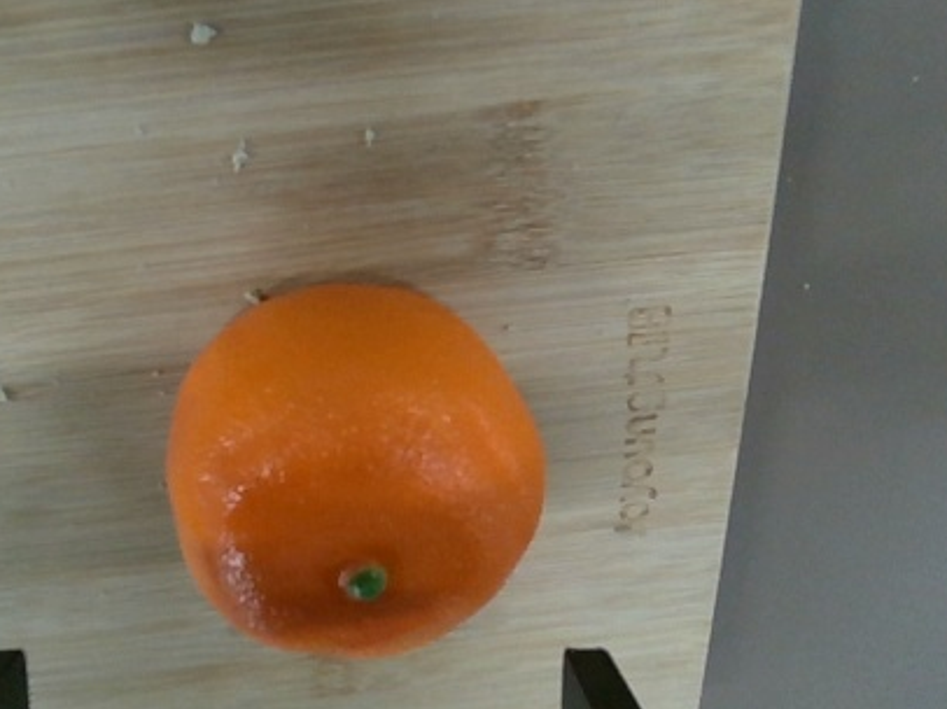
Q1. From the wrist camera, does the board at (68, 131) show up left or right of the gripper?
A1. left

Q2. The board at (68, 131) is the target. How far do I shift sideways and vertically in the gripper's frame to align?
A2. left: 4.5 centimeters / up: 9.9 centimeters

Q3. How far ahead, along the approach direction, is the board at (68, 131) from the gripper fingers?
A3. 1.9 centimeters

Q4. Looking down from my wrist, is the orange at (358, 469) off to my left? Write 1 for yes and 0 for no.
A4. 0

